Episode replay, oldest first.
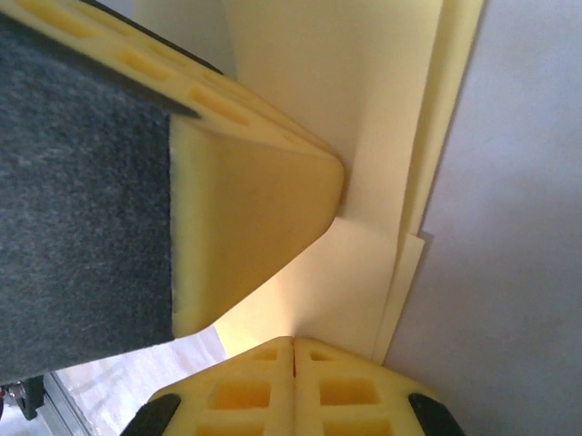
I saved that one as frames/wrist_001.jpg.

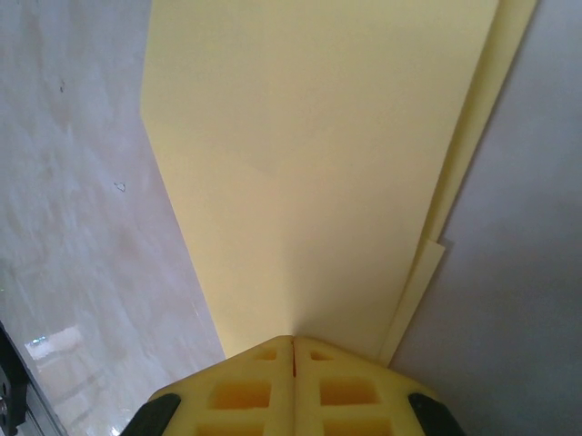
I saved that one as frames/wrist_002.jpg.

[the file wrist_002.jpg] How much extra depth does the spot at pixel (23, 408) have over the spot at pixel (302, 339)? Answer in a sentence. Depth difference is 16.9 centimeters.
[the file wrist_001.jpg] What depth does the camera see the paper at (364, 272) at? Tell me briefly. Around 7.7 centimeters.
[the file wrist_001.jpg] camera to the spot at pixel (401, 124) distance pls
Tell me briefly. Around 6.6 centimeters.
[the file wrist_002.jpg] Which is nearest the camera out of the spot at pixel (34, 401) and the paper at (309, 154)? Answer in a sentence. The paper at (309, 154) is nearer the lens.
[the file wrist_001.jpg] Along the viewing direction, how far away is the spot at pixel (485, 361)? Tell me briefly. 6.6 centimeters, roughly.
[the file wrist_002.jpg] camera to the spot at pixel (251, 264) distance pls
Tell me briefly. About 9.9 centimeters from the camera.
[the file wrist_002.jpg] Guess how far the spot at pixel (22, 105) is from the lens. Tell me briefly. Close to 17.9 centimeters.
